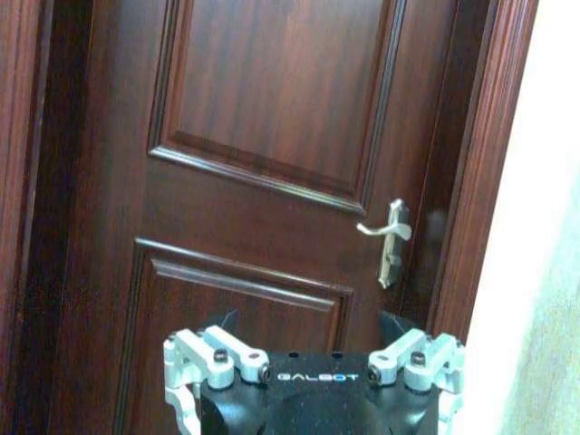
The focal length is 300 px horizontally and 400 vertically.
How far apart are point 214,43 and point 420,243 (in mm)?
501

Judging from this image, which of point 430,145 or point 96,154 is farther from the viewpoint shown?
point 430,145

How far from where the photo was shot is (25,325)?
471 millimetres

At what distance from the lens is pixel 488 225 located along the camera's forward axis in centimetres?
52.2

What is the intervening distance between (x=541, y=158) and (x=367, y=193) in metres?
0.33

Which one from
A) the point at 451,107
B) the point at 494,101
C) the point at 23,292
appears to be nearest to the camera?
the point at 23,292

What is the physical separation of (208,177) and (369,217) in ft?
1.09

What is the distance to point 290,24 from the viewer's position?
1.865ft

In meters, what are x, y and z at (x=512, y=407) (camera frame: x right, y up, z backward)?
(0.448, -0.283, -0.596)

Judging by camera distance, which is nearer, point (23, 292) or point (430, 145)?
point (23, 292)

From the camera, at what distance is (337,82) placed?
0.59 meters

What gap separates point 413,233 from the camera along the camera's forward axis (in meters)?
0.62

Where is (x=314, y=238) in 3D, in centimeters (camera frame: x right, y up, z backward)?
(4.3, -2.5, -60.6)

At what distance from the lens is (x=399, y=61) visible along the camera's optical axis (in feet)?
1.96

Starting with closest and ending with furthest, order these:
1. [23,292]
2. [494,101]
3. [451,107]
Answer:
[23,292] → [494,101] → [451,107]

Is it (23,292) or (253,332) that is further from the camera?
(253,332)

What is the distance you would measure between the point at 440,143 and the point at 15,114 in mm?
716

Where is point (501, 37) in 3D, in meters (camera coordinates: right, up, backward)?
(0.366, 0.243, -0.512)

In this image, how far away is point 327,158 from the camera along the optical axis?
1.957 feet

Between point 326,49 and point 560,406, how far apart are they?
0.73 meters

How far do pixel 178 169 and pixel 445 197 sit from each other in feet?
1.68

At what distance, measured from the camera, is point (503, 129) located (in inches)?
20.31

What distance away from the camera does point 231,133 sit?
57.0 centimetres
